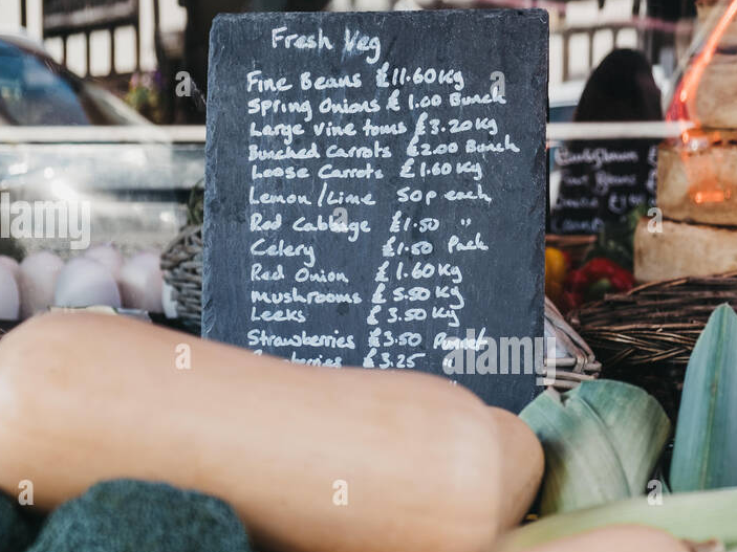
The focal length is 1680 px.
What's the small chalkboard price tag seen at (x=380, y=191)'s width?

About 226 mm.

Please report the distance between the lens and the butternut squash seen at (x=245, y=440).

About 783 mm.

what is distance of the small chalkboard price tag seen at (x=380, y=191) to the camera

About 1055 mm.

